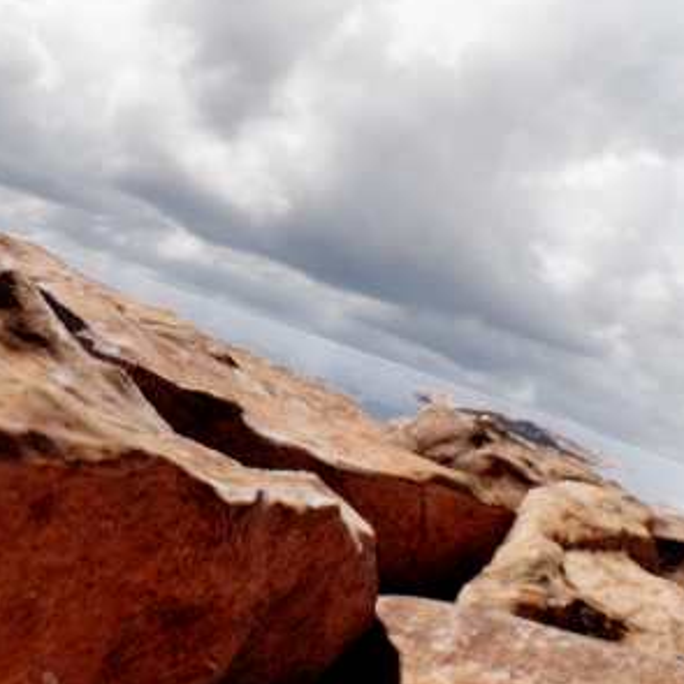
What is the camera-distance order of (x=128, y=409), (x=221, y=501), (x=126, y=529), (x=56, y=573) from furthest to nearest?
(x=128, y=409), (x=221, y=501), (x=126, y=529), (x=56, y=573)

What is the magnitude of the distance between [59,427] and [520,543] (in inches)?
1173

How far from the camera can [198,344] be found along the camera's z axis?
47.0m

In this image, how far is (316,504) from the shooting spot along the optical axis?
1883 cm

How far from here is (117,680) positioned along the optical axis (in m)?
13.0

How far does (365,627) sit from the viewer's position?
24.6 meters

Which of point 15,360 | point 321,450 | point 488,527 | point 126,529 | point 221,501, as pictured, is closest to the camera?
point 126,529

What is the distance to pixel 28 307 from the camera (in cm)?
2539

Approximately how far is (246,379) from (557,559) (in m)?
21.0

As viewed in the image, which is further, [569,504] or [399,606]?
[569,504]

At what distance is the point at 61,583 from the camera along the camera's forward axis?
9.94 metres

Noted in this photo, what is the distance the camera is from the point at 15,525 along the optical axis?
8.97 meters

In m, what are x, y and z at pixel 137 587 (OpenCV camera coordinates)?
(-3.28, 3.81, 11.77)

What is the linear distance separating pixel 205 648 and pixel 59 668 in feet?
15.4

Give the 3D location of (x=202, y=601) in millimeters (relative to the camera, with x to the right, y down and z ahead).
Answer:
(-2648, 4645, 13903)

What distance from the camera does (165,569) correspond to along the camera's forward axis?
40.3ft

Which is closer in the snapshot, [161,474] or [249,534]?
[161,474]

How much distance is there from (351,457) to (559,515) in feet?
35.4

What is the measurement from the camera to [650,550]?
4226cm

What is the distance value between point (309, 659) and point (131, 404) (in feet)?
33.6

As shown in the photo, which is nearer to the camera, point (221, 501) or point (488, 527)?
point (221, 501)

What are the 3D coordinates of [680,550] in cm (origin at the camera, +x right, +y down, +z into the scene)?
(1817, 1126, 4837)

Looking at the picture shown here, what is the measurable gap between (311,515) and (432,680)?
8079mm
